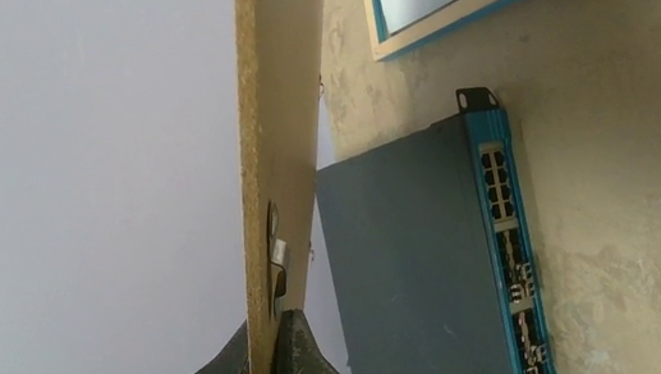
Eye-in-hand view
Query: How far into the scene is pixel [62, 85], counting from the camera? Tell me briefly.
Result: 62.1 cm from the camera.
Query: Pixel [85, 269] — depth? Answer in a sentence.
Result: That's 60.3 cm.
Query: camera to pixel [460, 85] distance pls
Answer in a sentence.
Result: That's 50.9 cm.
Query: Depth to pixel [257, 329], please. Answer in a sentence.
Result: It's 10.0 cm away.
